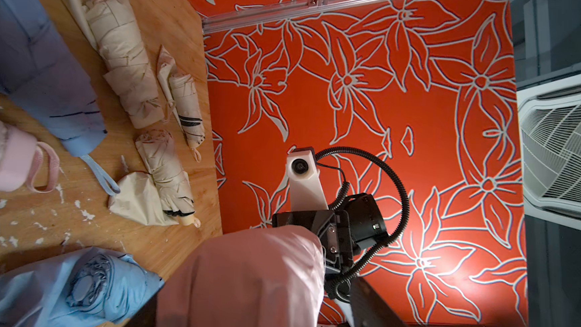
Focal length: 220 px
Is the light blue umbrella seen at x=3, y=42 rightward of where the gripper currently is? No.
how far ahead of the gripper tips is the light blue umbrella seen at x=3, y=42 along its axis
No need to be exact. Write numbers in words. Six inches.
